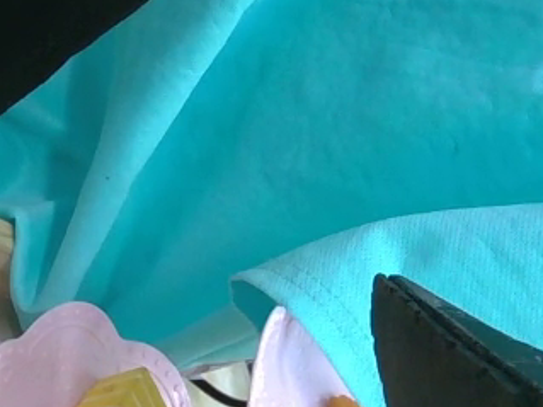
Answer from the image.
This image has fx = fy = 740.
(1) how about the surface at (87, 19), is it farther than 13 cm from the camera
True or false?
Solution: True
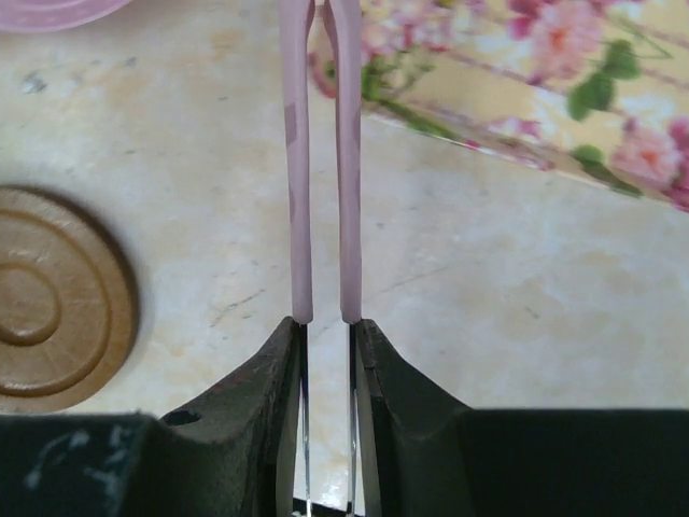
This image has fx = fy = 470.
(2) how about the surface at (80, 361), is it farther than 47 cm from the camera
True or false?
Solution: False
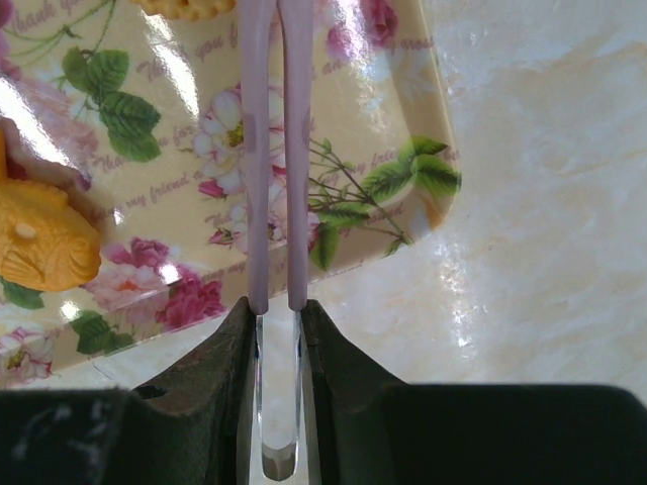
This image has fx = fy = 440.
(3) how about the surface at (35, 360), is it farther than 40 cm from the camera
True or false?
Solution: False
